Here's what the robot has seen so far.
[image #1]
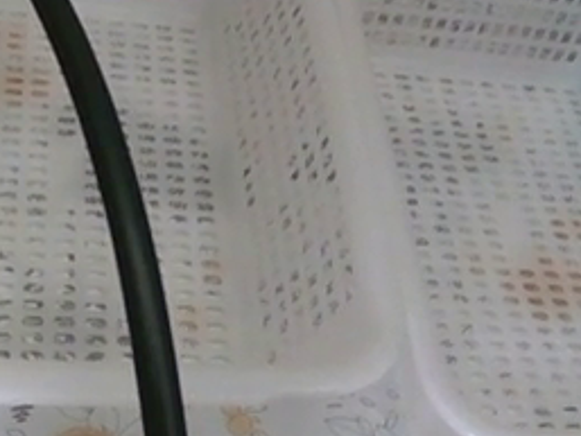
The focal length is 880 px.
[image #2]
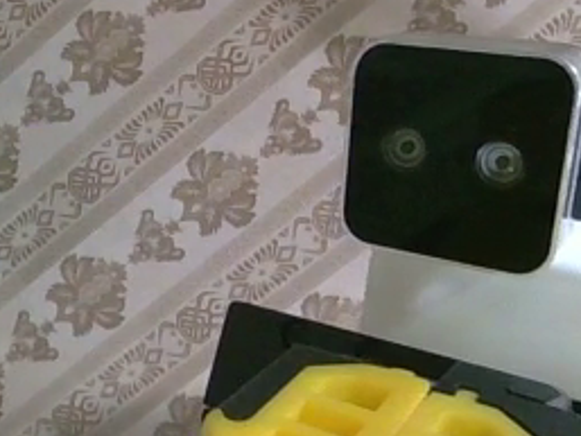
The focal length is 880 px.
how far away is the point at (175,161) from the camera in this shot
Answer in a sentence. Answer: Its depth is about 68.1 centimetres.
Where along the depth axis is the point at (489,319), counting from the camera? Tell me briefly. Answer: Looks like 18.9 centimetres.
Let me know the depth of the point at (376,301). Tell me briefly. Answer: Maybe 19.8 centimetres.
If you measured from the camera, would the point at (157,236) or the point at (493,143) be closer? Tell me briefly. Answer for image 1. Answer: The point at (157,236), it seems.
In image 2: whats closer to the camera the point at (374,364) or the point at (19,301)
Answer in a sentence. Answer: The point at (374,364) is closer to the camera.
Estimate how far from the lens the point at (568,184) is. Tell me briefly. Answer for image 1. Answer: Estimated at 59.8 centimetres.
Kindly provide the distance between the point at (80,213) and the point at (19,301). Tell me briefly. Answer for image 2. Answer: Roughly 9.0 centimetres in a straight line.
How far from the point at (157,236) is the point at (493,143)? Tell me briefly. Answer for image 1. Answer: Looks like 24.5 centimetres.
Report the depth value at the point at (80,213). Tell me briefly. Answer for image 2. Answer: 69.0 centimetres from the camera.
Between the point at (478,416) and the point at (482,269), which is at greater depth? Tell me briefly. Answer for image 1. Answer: The point at (482,269).
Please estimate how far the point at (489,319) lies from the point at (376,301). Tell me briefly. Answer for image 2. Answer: Approximately 2.4 centimetres.
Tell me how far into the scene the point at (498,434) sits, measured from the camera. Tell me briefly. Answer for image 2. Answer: 14.1 centimetres from the camera.
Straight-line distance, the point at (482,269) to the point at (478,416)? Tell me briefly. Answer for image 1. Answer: Approximately 18.6 centimetres.
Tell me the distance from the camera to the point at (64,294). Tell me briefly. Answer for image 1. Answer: About 44.7 centimetres from the camera.
